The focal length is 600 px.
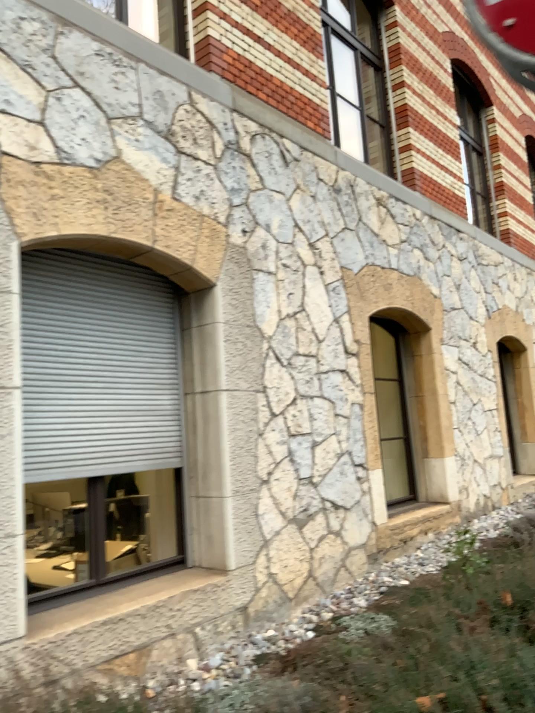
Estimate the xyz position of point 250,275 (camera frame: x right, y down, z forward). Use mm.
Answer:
(-109, -515, 4211)

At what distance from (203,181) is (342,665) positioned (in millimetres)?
2944

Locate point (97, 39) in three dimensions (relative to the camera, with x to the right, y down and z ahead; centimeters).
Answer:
(-96, -177, 341)

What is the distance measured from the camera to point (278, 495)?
408 cm

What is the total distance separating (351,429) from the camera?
16.0ft

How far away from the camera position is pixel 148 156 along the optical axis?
3.59 m

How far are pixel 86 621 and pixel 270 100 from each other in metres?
3.87

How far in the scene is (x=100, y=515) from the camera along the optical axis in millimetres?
3457

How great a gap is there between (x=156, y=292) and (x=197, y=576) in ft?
5.95

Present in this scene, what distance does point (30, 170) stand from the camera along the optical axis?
298 cm

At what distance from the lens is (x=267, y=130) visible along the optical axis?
459 cm

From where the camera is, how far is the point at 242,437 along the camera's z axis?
12.6 feet

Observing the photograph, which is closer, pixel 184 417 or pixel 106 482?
pixel 106 482

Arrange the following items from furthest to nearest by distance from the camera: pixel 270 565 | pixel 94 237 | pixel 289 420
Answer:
pixel 289 420, pixel 270 565, pixel 94 237

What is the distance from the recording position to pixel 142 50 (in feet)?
11.9

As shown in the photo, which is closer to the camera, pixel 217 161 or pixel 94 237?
pixel 94 237

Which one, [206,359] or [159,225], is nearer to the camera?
[159,225]

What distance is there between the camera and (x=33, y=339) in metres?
3.14

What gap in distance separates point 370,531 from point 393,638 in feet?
6.44

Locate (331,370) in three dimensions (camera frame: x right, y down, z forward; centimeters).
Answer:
(52, 17, 474)

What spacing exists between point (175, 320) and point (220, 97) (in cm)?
159

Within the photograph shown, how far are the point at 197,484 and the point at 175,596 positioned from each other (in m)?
0.78

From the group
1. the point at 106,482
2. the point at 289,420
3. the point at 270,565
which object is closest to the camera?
the point at 106,482
